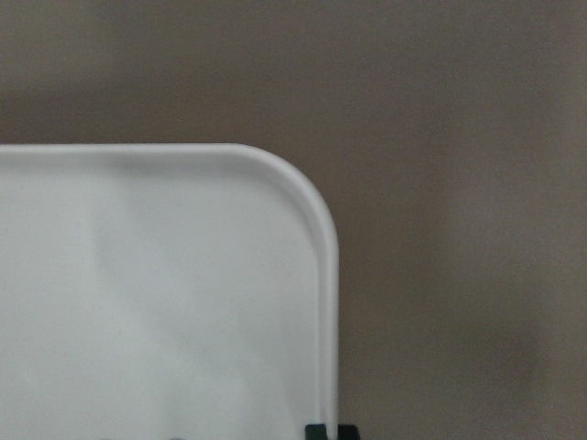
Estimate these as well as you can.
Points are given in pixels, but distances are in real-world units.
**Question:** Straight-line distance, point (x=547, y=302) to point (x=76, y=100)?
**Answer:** Roughly 10.1 in in a straight line.

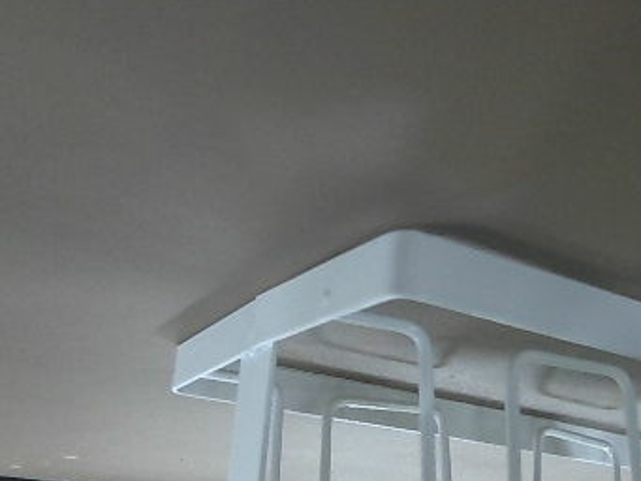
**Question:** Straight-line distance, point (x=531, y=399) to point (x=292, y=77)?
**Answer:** Roughly 8.3 in in a straight line.

